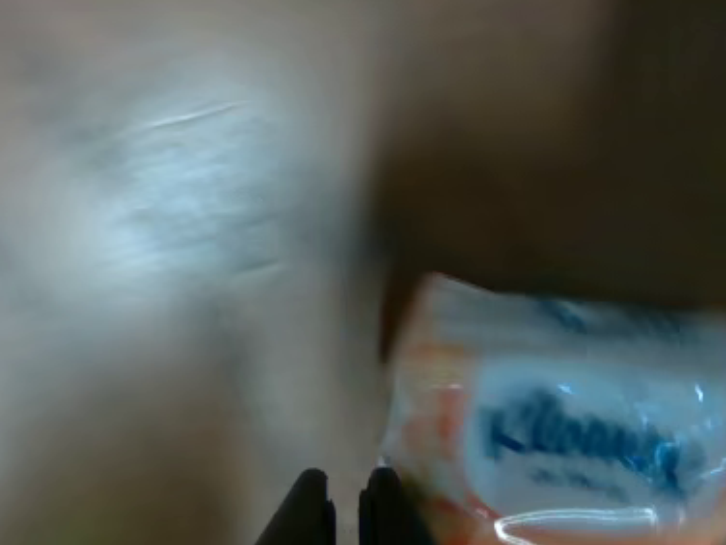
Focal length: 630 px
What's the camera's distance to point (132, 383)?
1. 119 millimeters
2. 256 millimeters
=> 1
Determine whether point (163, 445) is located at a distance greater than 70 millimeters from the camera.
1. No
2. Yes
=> 2
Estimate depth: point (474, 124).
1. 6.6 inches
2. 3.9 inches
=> 2
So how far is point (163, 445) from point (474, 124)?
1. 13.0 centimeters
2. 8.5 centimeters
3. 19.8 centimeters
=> 2
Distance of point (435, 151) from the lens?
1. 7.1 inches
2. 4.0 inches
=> 2
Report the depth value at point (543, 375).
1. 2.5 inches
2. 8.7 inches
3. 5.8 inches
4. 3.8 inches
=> 4
